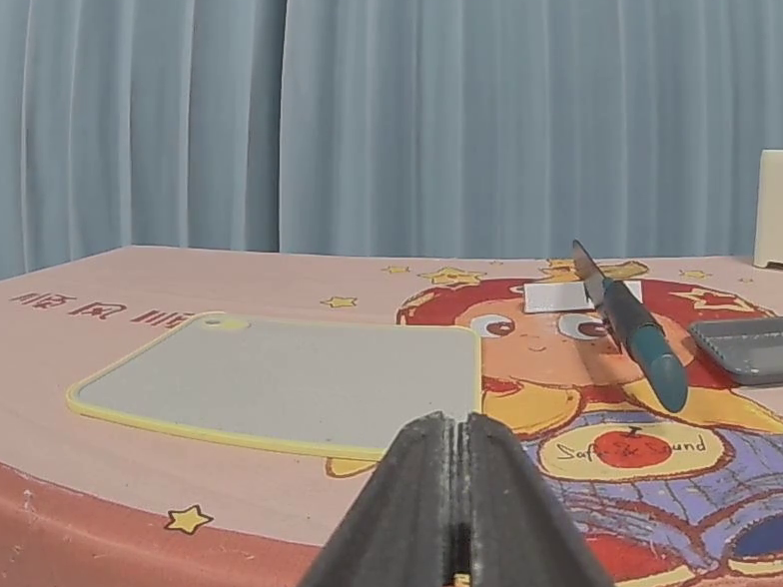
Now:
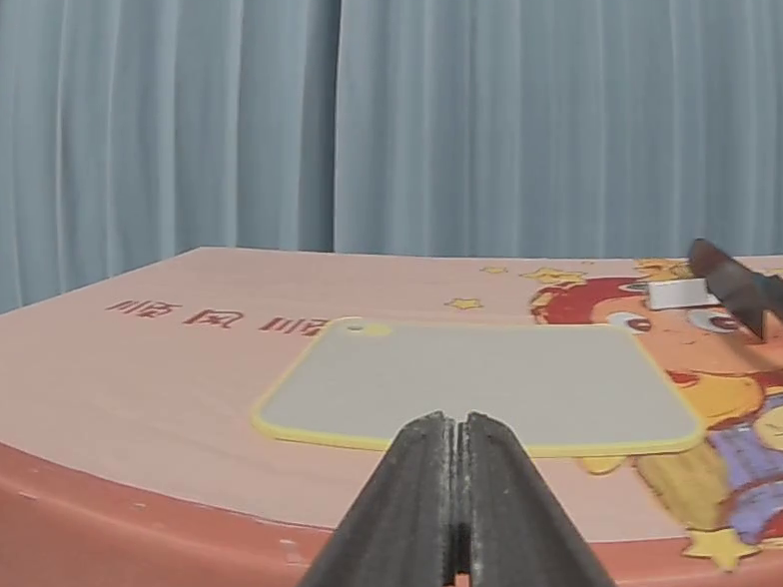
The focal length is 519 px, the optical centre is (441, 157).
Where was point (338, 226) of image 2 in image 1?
[283, 226]
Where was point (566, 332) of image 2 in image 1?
[413, 333]
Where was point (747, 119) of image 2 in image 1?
[699, 116]
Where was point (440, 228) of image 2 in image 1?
[385, 228]
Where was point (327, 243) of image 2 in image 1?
[267, 242]
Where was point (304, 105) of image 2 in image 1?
[251, 105]
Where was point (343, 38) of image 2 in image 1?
[288, 39]
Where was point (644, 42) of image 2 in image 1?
[591, 39]
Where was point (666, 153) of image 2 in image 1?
[614, 151]
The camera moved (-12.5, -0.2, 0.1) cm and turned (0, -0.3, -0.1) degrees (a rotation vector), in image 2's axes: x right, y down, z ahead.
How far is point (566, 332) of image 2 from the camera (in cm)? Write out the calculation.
In image 1: (413, 333)
Lens distortion: too large to triangulate
Estimated depth ≈ 41.3 cm
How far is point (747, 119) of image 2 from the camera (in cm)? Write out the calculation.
In image 1: (699, 116)
Lens distortion: too large to triangulate
Estimated depth ≈ 114.3 cm
